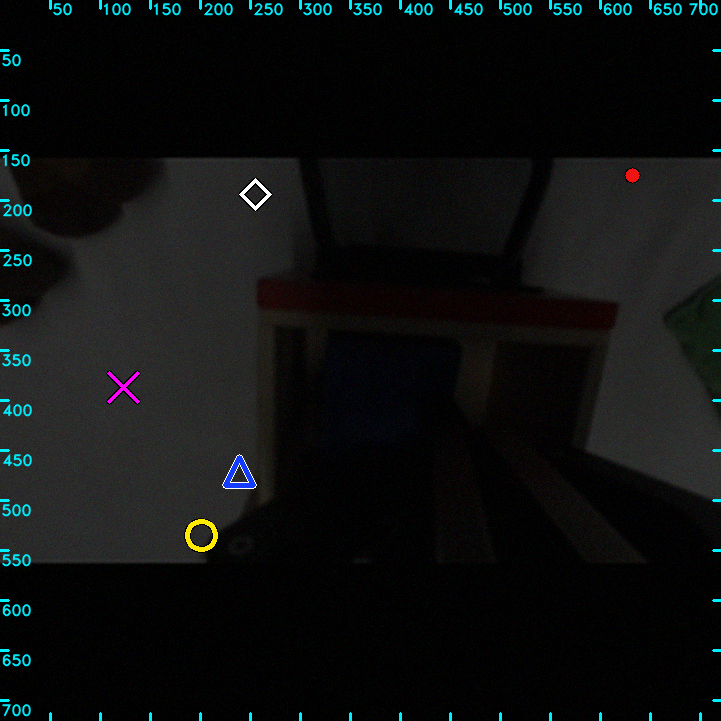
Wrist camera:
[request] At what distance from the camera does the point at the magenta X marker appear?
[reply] Roughly 0.230 m from the viewpoint.
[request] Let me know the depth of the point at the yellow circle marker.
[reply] 0.272 m.
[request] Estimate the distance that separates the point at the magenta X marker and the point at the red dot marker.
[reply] Somewhere around 0.295 m.
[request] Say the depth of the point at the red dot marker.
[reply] That's 0.189 m.
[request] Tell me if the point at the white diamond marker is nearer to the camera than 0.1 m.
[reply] No
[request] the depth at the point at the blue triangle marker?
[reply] 0.252 m or so.
